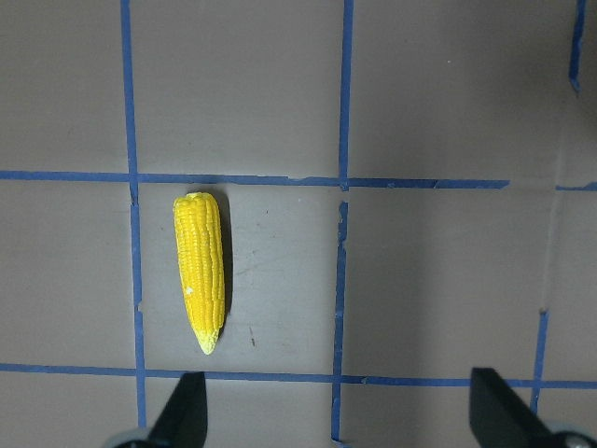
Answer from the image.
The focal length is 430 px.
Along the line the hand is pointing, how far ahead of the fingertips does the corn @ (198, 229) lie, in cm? I'd say 30.2 cm.
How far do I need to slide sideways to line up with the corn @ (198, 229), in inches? About 4.9 in to the left.
